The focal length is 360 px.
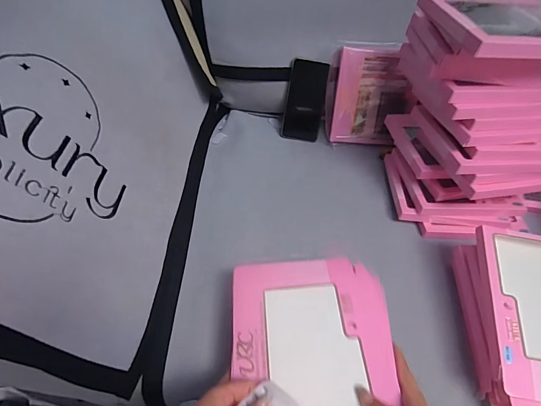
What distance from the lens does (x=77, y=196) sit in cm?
39.9

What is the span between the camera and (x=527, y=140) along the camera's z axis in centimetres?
51.5

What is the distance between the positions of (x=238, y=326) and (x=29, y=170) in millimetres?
282

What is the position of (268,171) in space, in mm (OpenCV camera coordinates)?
(-3, -62, 702)

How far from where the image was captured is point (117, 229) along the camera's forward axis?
0.440m

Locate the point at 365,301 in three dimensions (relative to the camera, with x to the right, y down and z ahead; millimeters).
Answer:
(117, 122, 441)

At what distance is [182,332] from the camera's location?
0.484m

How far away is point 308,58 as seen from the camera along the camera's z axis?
683 millimetres

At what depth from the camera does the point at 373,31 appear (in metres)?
0.663

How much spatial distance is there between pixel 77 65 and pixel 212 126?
34.1 centimetres

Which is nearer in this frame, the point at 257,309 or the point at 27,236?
the point at 27,236

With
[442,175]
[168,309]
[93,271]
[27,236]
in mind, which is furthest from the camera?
[442,175]

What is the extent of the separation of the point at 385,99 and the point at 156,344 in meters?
0.601

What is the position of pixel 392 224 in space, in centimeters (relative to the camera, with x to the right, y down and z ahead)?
(20.7, 3.6, 60.3)

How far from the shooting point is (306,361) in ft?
1.331

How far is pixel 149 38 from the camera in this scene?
22.21 inches

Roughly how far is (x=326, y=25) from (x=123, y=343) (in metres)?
0.615

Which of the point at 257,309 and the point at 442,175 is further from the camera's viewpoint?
the point at 442,175

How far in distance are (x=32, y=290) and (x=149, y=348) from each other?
0.556ft

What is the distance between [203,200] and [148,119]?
18.0 cm

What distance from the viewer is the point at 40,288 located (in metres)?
0.342

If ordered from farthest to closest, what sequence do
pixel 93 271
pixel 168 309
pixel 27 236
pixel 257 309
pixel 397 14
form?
pixel 397 14
pixel 168 309
pixel 257 309
pixel 93 271
pixel 27 236

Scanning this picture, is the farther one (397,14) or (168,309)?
(397,14)
